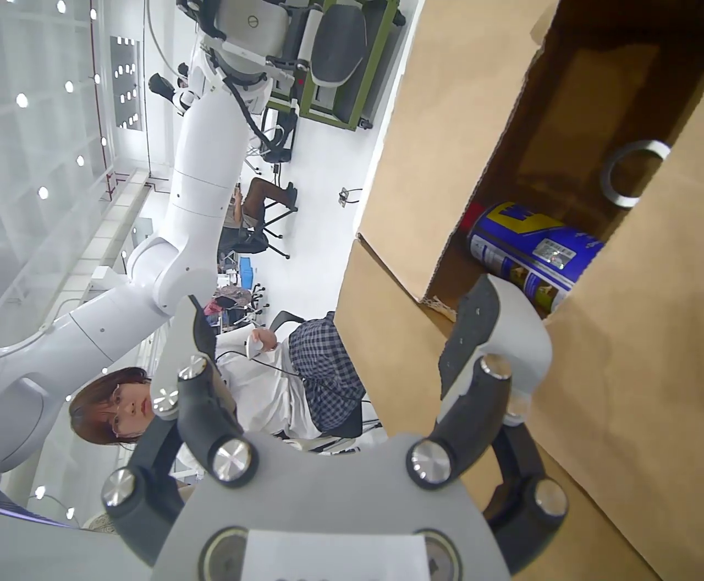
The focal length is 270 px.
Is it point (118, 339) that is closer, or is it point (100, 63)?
point (118, 339)

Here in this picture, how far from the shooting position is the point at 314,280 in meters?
2.322

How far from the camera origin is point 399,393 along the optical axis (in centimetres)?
20.6

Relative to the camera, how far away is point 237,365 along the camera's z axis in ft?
2.863

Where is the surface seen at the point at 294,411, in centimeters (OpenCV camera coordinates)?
(-15.3, 43.8, 85.5)

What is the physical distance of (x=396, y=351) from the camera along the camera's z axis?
21.0 cm

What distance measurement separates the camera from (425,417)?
0.586 ft

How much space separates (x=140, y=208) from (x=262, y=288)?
337.7 cm

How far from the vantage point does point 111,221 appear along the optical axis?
486.4cm

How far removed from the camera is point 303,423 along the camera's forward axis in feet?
2.831

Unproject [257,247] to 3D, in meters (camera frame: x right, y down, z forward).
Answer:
(-0.897, -0.324, 2.811)

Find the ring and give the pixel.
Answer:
(633, 173)

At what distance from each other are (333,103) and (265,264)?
2.610 metres

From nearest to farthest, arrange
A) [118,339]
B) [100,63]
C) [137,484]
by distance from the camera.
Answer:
[137,484] < [118,339] < [100,63]

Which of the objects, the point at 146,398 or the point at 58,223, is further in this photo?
the point at 58,223

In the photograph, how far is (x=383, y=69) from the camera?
4.593 ft

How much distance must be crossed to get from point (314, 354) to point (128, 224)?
19.594 ft

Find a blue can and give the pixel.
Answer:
[531, 246]

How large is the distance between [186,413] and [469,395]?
7.6 centimetres
